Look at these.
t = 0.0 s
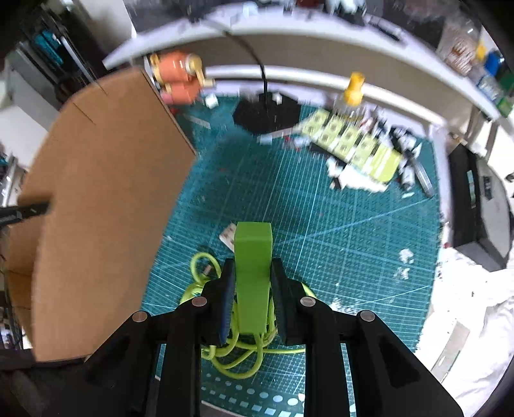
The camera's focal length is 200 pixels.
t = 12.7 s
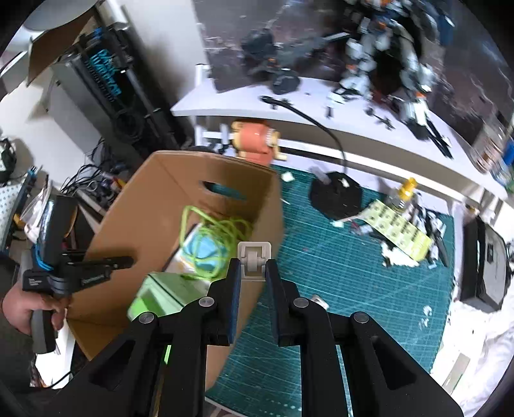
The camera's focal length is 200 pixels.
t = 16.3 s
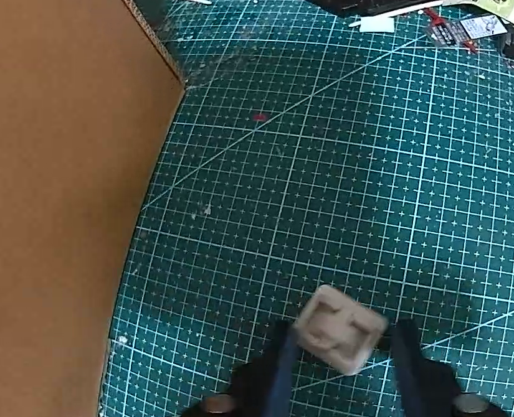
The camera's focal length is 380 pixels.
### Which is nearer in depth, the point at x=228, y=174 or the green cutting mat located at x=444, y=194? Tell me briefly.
The green cutting mat located at x=444, y=194 is closer to the camera.

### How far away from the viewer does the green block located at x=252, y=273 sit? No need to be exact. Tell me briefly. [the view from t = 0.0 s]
Close to 12 centimeters.

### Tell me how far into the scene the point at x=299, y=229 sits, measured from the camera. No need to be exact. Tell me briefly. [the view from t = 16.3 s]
About 14 centimeters from the camera.

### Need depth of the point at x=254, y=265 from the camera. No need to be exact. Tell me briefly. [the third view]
14 centimeters.

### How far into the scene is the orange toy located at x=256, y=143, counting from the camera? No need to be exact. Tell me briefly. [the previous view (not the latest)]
Roughly 33 centimeters.

